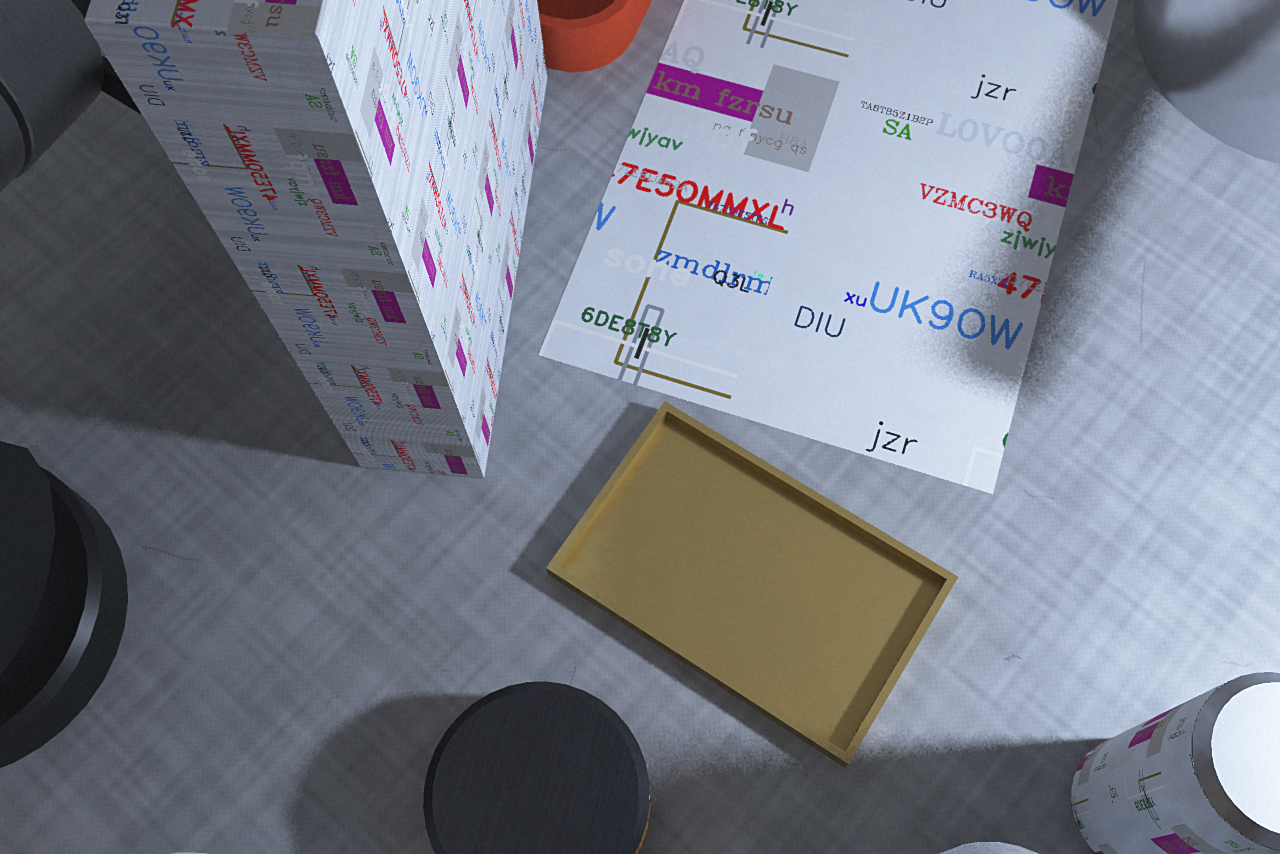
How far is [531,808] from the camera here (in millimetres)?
477

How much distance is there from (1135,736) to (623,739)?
18.3cm

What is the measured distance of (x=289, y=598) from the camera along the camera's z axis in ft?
1.79

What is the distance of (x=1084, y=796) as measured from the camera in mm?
487

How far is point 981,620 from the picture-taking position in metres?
0.54

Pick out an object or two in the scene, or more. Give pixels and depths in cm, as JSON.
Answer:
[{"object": "box", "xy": [358, 190], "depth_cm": 35.2}]

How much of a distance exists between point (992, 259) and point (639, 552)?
0.22 m

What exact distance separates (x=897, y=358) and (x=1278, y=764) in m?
0.25

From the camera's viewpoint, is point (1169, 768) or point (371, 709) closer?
point (1169, 768)

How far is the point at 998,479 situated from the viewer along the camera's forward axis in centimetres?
55.9

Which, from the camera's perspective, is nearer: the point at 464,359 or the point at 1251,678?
the point at 1251,678

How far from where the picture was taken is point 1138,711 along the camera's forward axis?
0.52 metres

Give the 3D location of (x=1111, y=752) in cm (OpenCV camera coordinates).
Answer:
(17.2, 11.9, 46.9)

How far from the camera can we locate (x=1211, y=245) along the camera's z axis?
1.973 feet

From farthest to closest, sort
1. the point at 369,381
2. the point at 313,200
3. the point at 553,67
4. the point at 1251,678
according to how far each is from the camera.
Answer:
the point at 553,67
the point at 369,381
the point at 1251,678
the point at 313,200

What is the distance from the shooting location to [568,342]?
0.59 meters

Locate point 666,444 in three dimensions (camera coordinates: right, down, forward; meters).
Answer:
(0.012, 0.008, 0.565)

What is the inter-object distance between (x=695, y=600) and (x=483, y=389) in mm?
125
